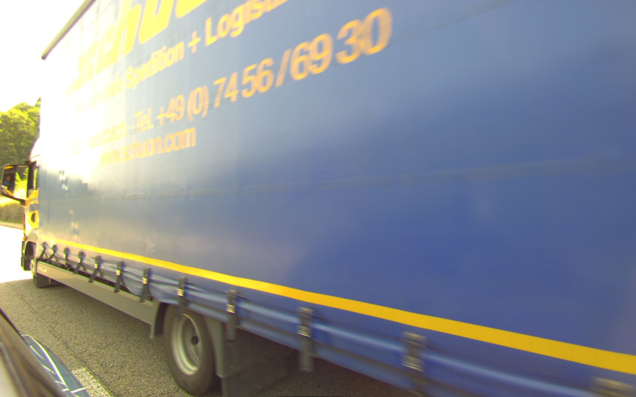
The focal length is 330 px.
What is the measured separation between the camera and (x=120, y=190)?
10.2ft

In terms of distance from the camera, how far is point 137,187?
2.88 metres

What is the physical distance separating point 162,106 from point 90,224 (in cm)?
186

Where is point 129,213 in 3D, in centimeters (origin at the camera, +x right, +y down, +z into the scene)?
(-164, 14, 296)

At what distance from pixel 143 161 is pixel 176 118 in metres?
0.58

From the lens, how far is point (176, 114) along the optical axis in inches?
99.7

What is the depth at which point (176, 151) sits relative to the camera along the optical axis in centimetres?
253

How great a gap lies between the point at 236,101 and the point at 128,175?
1.58 meters

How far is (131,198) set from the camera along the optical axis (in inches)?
117

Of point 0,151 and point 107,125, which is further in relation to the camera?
point 0,151

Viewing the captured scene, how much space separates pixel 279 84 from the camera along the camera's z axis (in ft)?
5.21

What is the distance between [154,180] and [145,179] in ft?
0.53

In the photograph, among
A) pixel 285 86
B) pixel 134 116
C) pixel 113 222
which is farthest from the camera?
pixel 113 222

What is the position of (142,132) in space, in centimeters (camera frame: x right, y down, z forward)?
(-148, -55, 286)

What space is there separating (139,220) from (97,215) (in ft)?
3.24

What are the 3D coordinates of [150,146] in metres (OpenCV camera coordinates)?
(-1.37, -0.42, 2.79)

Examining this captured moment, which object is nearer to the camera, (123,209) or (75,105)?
(123,209)

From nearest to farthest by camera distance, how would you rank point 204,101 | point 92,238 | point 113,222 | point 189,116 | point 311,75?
point 311,75, point 204,101, point 189,116, point 113,222, point 92,238

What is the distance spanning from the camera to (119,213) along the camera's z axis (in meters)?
3.08

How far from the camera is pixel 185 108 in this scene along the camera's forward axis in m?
2.44

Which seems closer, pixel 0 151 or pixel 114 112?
pixel 114 112

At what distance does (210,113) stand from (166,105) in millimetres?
769

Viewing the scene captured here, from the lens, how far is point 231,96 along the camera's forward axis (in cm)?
190
